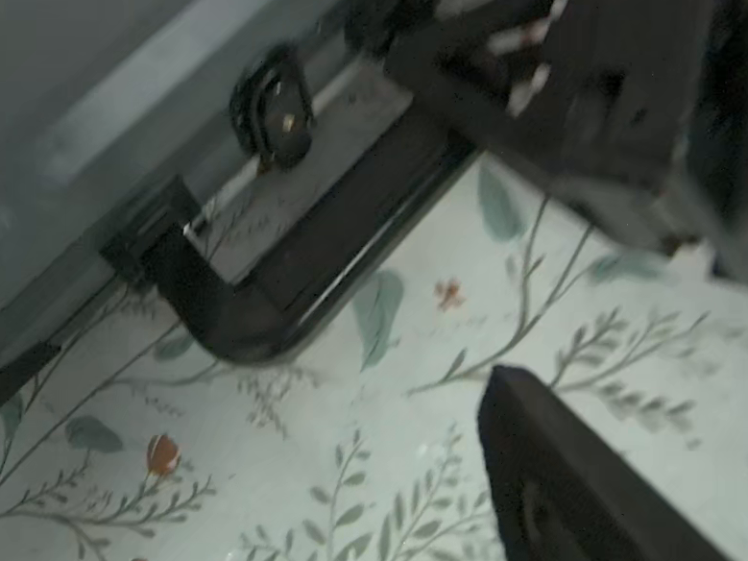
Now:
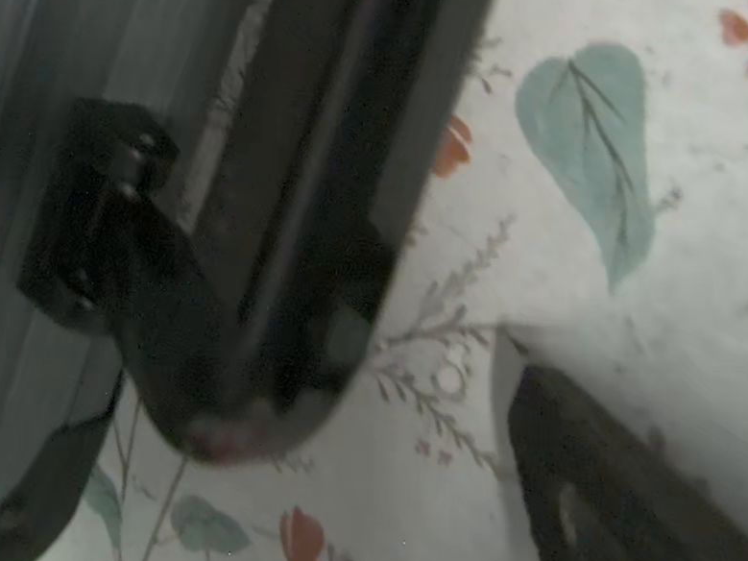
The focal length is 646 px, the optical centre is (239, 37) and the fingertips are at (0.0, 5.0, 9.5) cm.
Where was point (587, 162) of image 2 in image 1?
[370, 316]
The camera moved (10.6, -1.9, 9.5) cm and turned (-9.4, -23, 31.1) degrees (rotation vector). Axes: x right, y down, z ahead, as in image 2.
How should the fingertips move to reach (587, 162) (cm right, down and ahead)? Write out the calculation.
Match in image 1: (370, 316)
Lens distortion: small, but non-square pixels can throw off triangulation
Depth by eye ≈ 9.2 cm
Right of the camera = (x − centre x) × depth ÷ focal length = (587 − 239) × 9.2 ÷ 646 = 5.0 cm
Down from the camera = (y − centre y) × depth ÷ focal length = (162 − 37) × 9.2 ÷ 646 = 1.8 cm
Offset = (right, down, depth) − fingertips = (5.0, 1.8, 9.2) − (0.0, 5.0, 9.5) = (5.0, -3.2, -0.3) cm
Between the fingers? no
